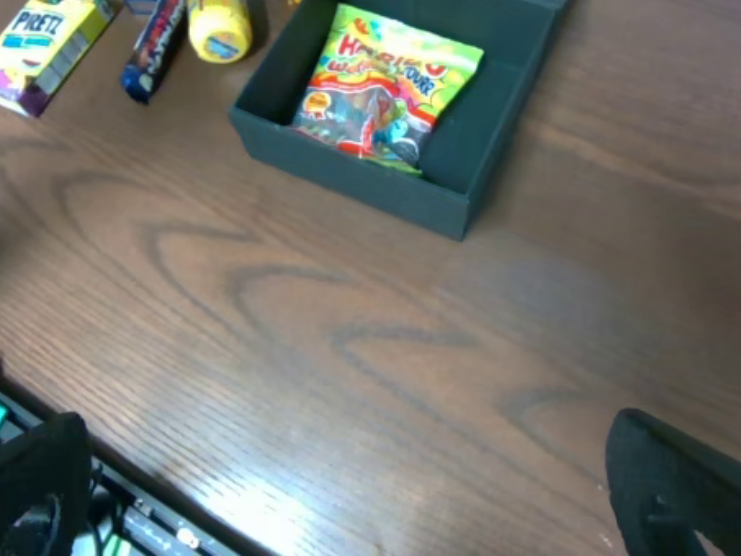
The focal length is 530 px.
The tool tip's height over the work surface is 309 mm.
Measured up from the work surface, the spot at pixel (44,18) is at 31 mm.
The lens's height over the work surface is 409 mm.
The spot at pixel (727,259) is 0 mm above the work surface.
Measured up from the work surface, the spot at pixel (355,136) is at 32 mm.
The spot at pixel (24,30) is 32 mm above the work surface.
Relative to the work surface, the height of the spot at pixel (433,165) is 0 mm.
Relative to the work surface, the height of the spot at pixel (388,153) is 22 mm.
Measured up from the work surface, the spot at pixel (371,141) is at 31 mm.
